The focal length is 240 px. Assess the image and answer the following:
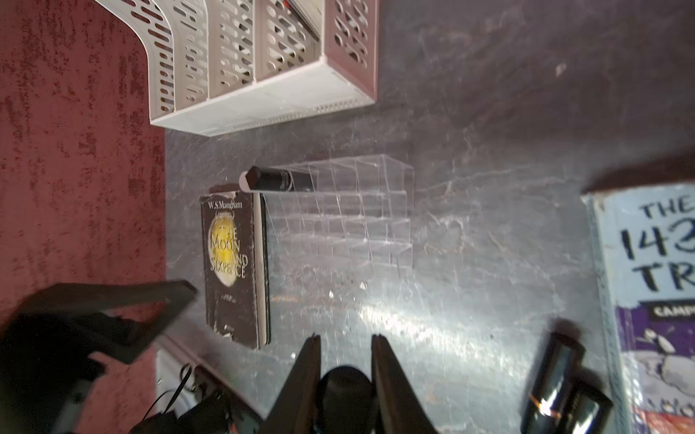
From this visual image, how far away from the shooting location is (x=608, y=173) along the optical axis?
6.49 inches

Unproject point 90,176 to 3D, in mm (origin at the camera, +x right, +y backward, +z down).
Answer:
(-504, -486, -66)

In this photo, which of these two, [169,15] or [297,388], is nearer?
[297,388]

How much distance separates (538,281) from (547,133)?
105 mm

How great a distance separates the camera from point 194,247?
478mm

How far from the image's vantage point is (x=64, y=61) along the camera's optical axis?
1.451ft

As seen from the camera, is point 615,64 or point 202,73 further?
point 202,73

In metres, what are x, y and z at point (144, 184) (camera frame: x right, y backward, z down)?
(-0.457, -0.561, -0.059)

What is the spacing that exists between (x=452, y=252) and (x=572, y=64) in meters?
0.15

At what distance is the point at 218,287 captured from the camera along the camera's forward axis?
1.327 ft

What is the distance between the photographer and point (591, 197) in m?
0.16

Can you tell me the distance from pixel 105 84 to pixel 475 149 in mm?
682

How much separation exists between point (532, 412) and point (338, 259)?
0.20 meters

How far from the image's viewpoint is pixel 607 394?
0.565 ft

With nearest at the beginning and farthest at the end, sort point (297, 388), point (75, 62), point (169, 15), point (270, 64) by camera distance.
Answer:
point (297, 388) → point (270, 64) → point (169, 15) → point (75, 62)

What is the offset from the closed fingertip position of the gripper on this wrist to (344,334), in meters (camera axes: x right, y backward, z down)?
(0.001, -0.196, 0.086)

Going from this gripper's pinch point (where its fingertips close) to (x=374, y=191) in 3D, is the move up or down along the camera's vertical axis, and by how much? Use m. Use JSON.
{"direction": "up", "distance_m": 0.071}

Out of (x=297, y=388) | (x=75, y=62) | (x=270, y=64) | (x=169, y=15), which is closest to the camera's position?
(x=297, y=388)

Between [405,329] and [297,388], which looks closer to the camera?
[297,388]

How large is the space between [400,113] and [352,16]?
0.290ft

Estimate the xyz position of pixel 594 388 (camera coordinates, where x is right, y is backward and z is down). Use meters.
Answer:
(0.178, -0.172, 0.117)

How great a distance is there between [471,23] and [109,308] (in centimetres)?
32.2

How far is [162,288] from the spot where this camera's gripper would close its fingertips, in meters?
0.12

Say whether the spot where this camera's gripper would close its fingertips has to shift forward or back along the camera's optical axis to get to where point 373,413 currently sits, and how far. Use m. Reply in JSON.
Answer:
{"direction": "back", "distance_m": 0.023}

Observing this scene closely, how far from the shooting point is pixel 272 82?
21.2 cm

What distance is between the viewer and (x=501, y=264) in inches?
7.92

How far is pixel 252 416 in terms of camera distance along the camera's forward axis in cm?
39.0
